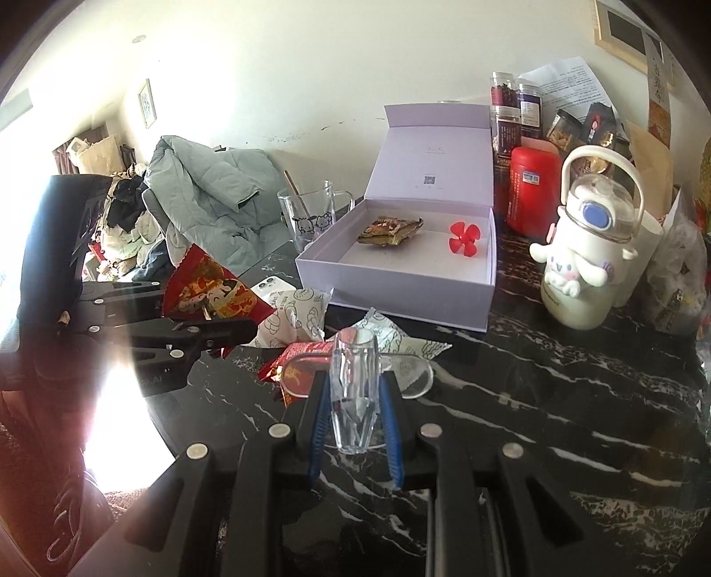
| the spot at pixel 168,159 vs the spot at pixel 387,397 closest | The spot at pixel 387,397 |
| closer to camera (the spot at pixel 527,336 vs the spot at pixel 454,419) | The spot at pixel 454,419 |
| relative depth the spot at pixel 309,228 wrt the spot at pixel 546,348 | 0.164 m |
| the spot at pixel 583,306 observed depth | 0.204 m |
